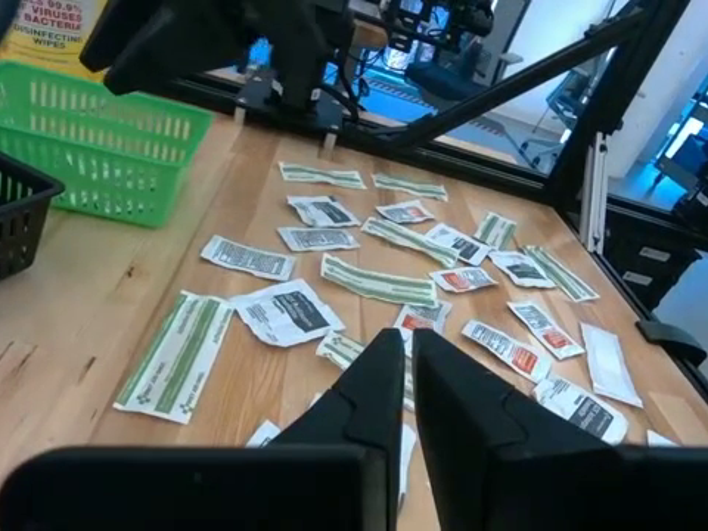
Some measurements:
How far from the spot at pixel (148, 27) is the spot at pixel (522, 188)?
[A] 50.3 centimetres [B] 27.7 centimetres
[A]
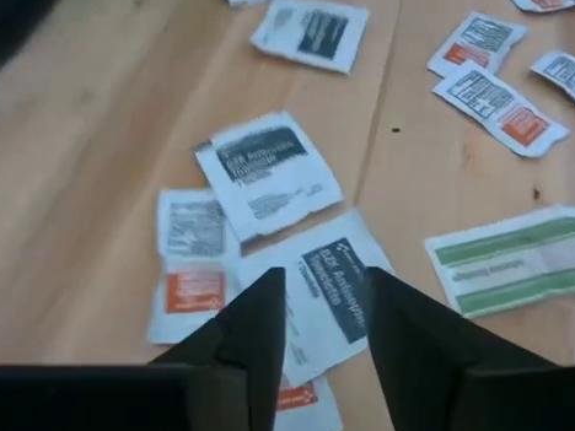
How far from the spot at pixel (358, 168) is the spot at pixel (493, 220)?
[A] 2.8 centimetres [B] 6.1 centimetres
[B]
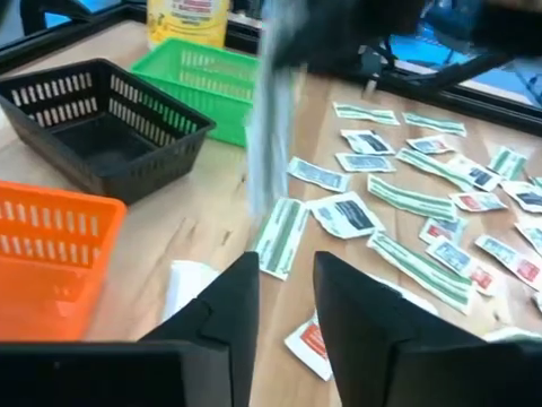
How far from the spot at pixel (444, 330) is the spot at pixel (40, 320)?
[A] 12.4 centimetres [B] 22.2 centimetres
[B]
